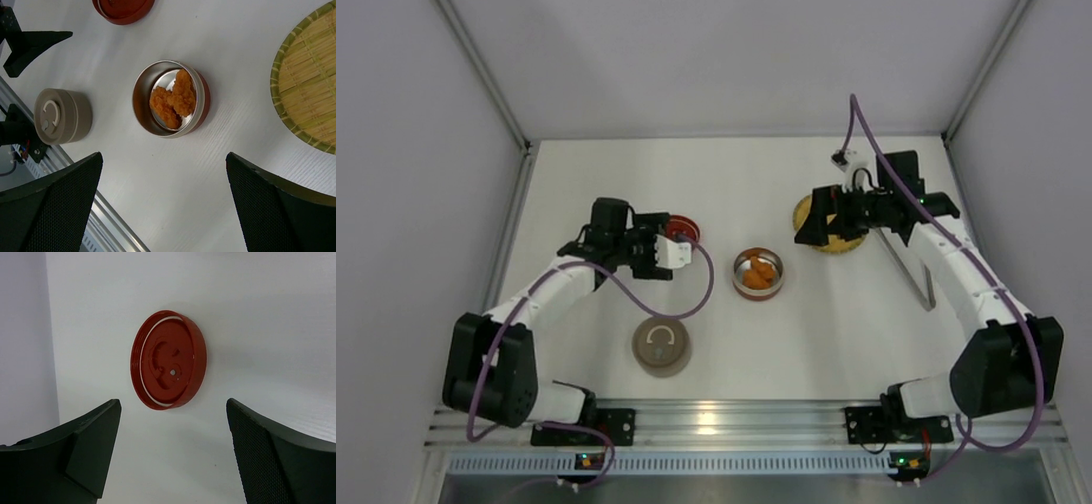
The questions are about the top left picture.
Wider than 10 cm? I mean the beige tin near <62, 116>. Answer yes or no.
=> yes
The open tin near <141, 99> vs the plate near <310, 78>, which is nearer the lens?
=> the plate
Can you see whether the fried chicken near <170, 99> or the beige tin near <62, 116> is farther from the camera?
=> the beige tin
